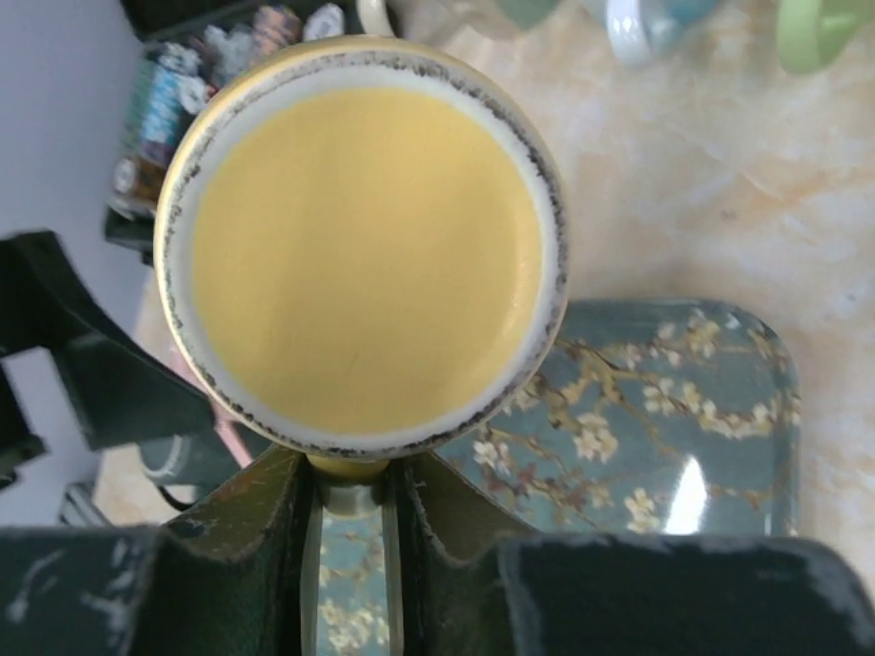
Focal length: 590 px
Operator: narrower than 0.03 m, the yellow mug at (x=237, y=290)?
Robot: nope
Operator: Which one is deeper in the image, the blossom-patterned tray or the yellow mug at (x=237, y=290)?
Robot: the blossom-patterned tray
